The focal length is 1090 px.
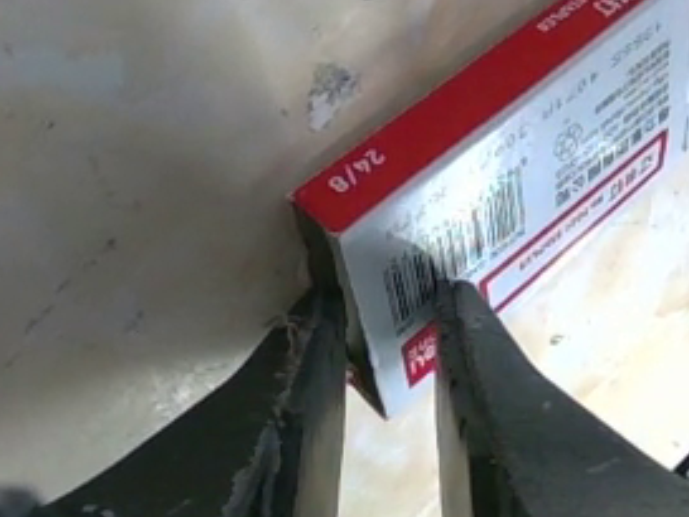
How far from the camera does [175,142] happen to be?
0.122 meters

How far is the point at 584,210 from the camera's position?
0.541ft

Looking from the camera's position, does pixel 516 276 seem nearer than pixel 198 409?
No

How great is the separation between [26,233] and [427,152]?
5.1 cm

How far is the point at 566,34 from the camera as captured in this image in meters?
0.149

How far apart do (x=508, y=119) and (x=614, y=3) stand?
27 mm

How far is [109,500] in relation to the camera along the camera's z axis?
81 millimetres

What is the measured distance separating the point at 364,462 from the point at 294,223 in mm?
56

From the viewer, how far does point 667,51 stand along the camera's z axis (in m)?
0.159

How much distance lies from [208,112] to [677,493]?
67mm

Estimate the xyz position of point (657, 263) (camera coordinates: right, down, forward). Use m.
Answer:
(0.063, 0.001, 0.219)

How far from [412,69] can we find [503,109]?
0.013 meters

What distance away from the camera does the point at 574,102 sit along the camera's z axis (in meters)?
0.149

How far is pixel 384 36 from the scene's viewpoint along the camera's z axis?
0.135m

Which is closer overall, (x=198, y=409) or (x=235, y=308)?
(x=198, y=409)

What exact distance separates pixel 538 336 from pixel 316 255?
73 mm

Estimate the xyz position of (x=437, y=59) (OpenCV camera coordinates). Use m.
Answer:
(0.013, -0.027, 0.144)

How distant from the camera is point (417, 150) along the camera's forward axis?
13.9 centimetres

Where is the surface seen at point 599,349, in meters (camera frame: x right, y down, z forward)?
(0.051, 0.018, 0.219)

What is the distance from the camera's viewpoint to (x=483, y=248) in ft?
0.498
